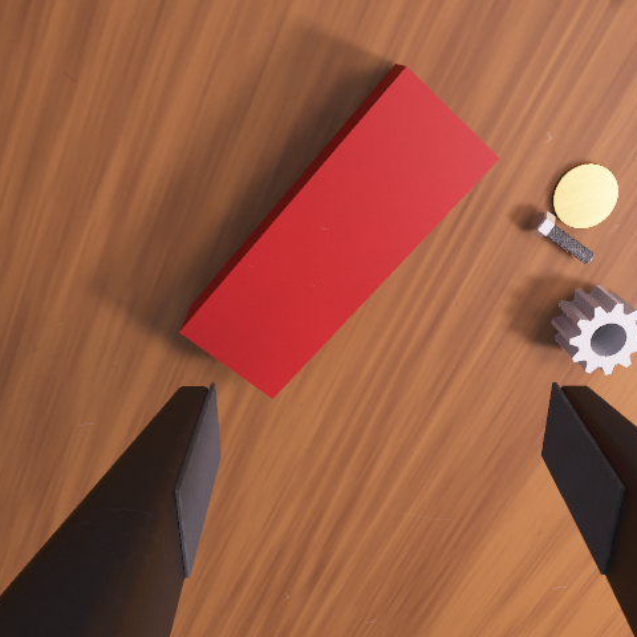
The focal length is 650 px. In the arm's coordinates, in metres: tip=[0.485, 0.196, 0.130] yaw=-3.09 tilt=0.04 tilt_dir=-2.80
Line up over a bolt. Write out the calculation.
Bolt: pixel (559, 236)
Where the gripper would land: (352, 270)
Error right in the image ≈ 0.071 m
Error up in the image ≈ 0.005 m
Image right, in the arm's axes = (cos(yaw), sin(yaw)) = (cos(-3.09), sin(-3.09)) = (-0.999, -0.052)
Image up, in the arm's axes = (-sin(yaw), cos(yaw)) = (0.052, -0.999)
Move = error right · image right + error up · image up = 0.071 · (-0.999, -0.052) + 0.005 · (0.052, -0.999) = (-0.071, -0.009) m
Target = tip + move = (0.485, 0.196) + (-0.071, -0.009) = (0.414, 0.187) m
Distance to move = √((-0.071)² + (-0.009)²) = 0.072 m
Lined up before moving (within 0.02 m)? 0.072 ≥ 0.02, so no
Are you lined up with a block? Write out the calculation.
Block: pixel (339, 232)
Where the gripper would land: (352, 270)
Error right in the image ≈ -0.004 m
Error up in the image ≈ 0.012 m
Image right, in the arm's axes = (cos(yaw), sin(yaw)) = (cos(-3.09), sin(-3.09)) = (-0.999, -0.052)
Image up, in the arm's axes = (-sin(yaw), cos(yaw)) = (0.052, -0.999)
Move = error right · image right + error up · image up = -0.004 · (-0.999, -0.052) + 0.012 · (0.052, -0.999) = (0.005, -0.012) m
Target = tip + move = (0.485, 0.196) + (0.005, -0.012) = (0.490, 0.184) m
Distance to move = √(0.005² + (-0.012)²) = 0.013 m
Lined up (within 0.02 m)? 0.013 < 0.02, so yes
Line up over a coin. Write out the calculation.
Coin: pixel (584, 195)
Where the gripper would land: (352, 270)
Error right in the image ≈ 0.080 m
Error up in the image ≈ 0.018 m
Image right, in the arm's axes = (cos(yaw), sin(yaw)) = (cos(-3.09), sin(-3.09)) = (-0.999, -0.052)
Image up, in the arm's axes = (-sin(yaw), cos(yaw)) = (0.052, -0.999)
Move = error right · image right + error up · image up = 0.080 · (-0.999, -0.052) + 0.018 · (0.052, -0.999) = (-0.079, -0.022) m
Target = tip + move = (0.485, 0.196) + (-0.079, -0.022) = (0.406, 0.174) m
Distance to move = √((-0.079)² + (-0.022)²) = 0.082 m
Lined up before moving (within 0.02 m)? 0.082 ≥ 0.02, so no
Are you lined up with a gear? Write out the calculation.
Gear: pixel (607, 337)
Where the gripper would land: (352, 270)
Error right in the image ≈ 0.094 m
Error up in the image ≈ -0.033 m
Image right, in the arm's axes = (cos(yaw), sin(yaw)) = (cos(-3.09), sin(-3.09)) = (-0.999, -0.052)
Image up, in the arm's axes = (-sin(yaw), cos(yaw)) = (0.052, -0.999)
Move = error right · image right + error up · image up = 0.094 · (-0.999, -0.052) + (-0.033) · (0.052, -0.999) = (-0.096, 0.028) m
Target = tip + move = (0.485, 0.196) + (-0.096, 0.028) = (0.389, 0.224) m
Distance to move = √((-0.096)² + 0.028²) = 0.100 m
Lined up (within 0.02 m)? 0.100 ≥ 0.02, so no
